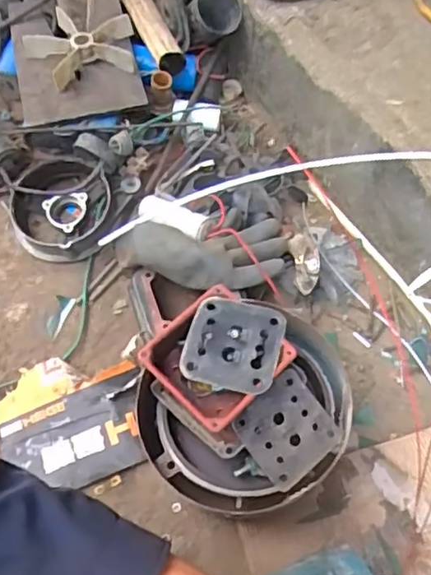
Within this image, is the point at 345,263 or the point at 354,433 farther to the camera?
the point at 345,263

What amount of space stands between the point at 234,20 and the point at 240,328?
0.462 metres

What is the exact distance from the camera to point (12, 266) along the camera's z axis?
2.456 feet

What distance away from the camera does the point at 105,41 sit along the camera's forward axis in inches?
31.49

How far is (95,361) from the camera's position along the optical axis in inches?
26.82

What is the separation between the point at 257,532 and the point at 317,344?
19.1 centimetres

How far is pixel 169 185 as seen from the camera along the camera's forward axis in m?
0.779

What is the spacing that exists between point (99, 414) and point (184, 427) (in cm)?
12.3

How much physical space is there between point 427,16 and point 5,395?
2.131 ft

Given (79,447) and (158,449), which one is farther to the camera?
(79,447)

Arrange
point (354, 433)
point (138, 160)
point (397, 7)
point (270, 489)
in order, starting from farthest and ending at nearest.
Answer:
point (138, 160)
point (397, 7)
point (354, 433)
point (270, 489)

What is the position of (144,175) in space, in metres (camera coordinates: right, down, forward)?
(-0.095, -0.150, 0.807)

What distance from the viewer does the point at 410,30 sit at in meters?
0.683

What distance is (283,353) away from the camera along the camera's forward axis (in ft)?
1.760

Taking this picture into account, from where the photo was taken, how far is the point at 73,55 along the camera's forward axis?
77.7 cm

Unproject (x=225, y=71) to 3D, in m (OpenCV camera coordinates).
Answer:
(0.015, -0.311, 0.866)

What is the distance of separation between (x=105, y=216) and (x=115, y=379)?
0.221 meters

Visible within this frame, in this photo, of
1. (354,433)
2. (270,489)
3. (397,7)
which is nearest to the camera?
(270,489)

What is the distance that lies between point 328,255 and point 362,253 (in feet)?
0.140

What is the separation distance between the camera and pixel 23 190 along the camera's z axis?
747 millimetres

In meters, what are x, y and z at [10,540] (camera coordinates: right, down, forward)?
(-0.108, 0.133, 0.319)

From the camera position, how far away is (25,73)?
0.821 metres

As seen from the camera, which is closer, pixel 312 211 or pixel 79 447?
pixel 79 447
